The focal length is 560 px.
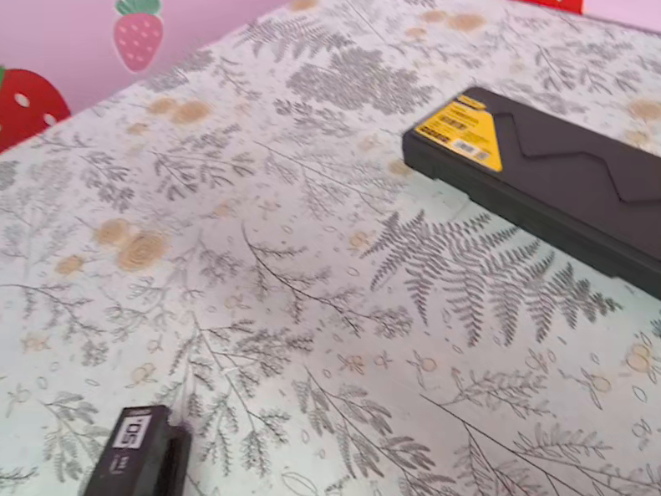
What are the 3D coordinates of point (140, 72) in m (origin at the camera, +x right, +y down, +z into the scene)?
(-0.235, -0.204, 0.686)

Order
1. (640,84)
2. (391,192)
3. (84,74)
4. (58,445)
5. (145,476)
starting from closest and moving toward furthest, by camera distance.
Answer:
(145,476) → (58,445) → (391,192) → (640,84) → (84,74)

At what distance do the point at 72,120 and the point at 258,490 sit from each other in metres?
0.45

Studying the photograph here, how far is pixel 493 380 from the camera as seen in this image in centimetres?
30.6

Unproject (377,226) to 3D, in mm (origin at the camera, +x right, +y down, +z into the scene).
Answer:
(33, -15, 402)

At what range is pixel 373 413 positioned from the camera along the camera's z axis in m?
0.30

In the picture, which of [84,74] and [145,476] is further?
[84,74]

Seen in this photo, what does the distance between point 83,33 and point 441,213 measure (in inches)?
18.36

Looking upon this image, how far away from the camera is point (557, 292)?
1.110 feet

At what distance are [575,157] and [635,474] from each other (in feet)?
0.65

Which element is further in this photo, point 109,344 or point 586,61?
point 586,61

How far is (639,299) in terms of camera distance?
1.068ft

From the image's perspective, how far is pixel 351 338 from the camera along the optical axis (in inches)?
13.35

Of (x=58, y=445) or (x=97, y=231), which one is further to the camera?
(x=97, y=231)

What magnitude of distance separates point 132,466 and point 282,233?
193 millimetres

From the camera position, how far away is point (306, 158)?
1.545ft

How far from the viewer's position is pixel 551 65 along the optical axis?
512mm

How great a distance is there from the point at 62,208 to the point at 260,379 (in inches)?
10.25

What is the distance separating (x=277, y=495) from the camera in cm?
28.1

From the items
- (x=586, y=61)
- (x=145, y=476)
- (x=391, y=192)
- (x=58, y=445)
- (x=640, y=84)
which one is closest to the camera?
(x=145, y=476)

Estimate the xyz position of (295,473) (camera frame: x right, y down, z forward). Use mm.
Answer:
(-18, 106, 288)

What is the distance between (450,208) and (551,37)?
25.8cm

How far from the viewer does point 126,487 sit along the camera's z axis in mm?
250
